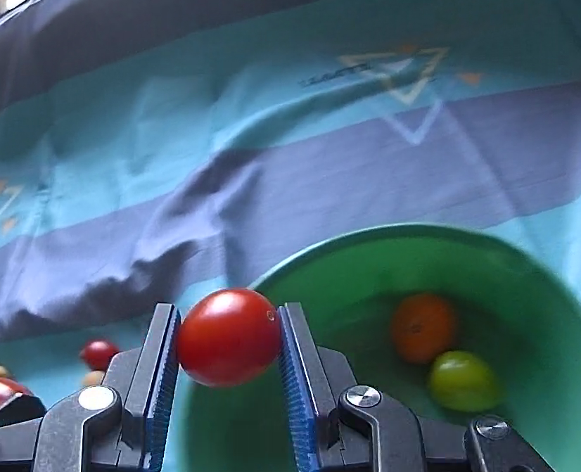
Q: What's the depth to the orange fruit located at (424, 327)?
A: Estimated at 24.2 centimeters.
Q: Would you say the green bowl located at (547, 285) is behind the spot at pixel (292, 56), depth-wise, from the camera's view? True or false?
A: False
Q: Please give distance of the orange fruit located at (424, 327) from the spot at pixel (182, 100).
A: I'd say 42.1 centimeters.
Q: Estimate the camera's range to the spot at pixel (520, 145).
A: I'd say 36.6 centimeters.
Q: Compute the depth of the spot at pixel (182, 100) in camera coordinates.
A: The spot at pixel (182, 100) sits about 52.5 centimeters away.
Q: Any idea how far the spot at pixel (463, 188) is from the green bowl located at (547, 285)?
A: They're about 16.3 centimeters apart.
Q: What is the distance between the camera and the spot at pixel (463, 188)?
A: About 34.5 centimeters from the camera.
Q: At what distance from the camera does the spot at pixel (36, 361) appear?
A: Looks like 32.6 centimeters.
